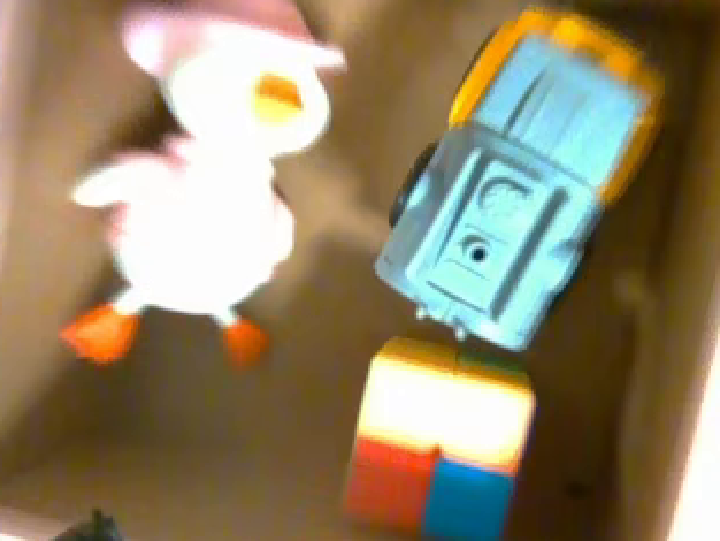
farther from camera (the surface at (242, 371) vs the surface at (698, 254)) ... surface at (242, 371)
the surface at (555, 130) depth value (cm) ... 19.4
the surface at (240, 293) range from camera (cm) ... 25.9
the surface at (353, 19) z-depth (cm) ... 27.4
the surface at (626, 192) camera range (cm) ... 26.1
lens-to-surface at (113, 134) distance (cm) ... 24.9
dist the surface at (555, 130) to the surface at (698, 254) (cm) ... 5.2
